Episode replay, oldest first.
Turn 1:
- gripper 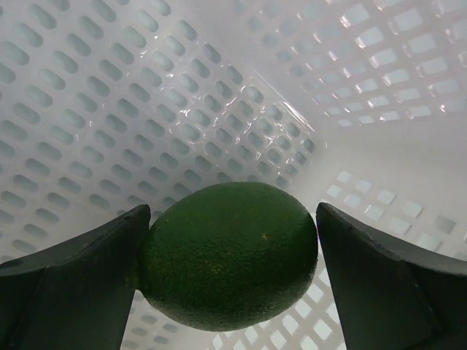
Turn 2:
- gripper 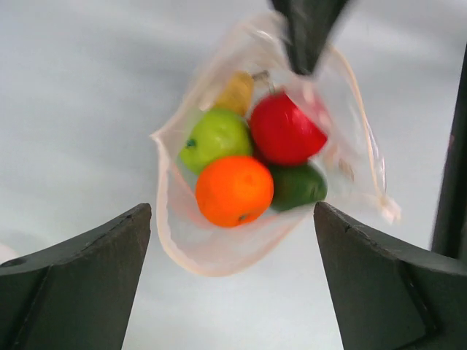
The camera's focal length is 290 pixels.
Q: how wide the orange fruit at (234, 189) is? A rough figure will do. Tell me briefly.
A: The orange fruit at (234, 189): about 7 cm.
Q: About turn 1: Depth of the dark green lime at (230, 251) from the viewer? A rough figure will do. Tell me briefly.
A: Depth: 10 cm.
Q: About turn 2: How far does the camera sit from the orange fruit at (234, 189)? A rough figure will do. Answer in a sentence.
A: The depth is 24 cm.
